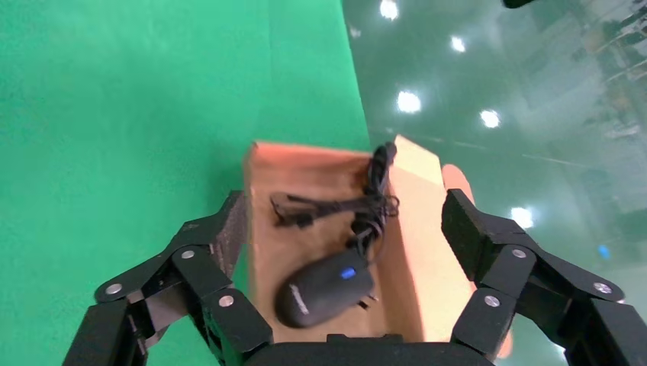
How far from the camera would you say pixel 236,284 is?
The camera is 342 millimeters from pixel 236,284.

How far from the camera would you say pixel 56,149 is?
The camera is 313 millimeters from pixel 56,149.

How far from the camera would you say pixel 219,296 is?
The camera is 87 millimeters from pixel 219,296.

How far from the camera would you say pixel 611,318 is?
The camera is 81 millimeters from pixel 611,318.

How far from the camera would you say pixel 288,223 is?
The camera is 394 millimeters from pixel 288,223.

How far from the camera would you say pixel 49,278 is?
The camera is 275 millimeters from pixel 49,278.

